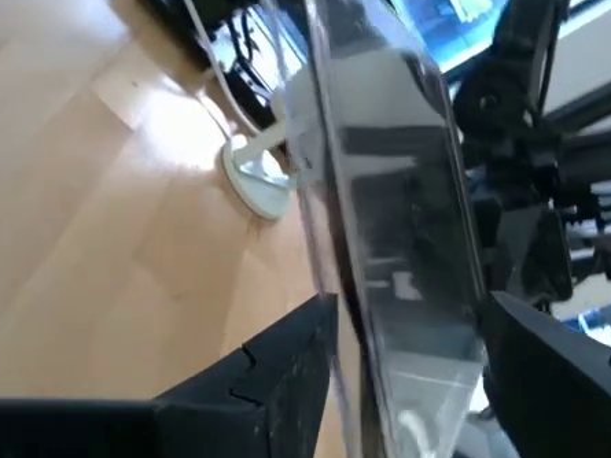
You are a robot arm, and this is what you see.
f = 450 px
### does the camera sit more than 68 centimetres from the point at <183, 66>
no

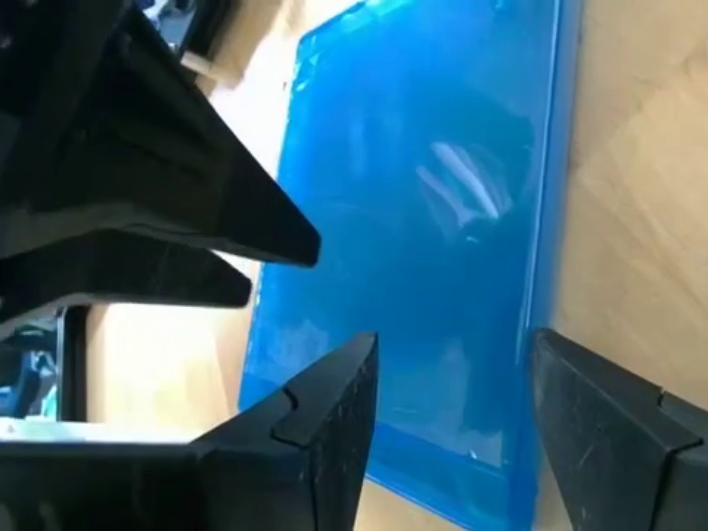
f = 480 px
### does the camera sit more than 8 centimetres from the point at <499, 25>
yes

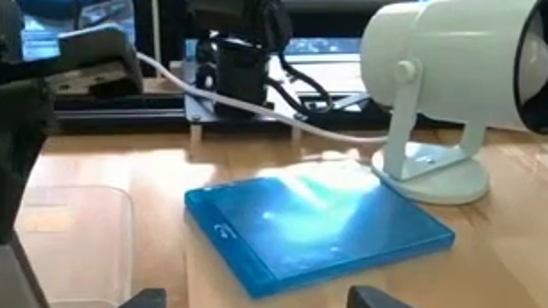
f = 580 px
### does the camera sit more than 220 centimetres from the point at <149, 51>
no

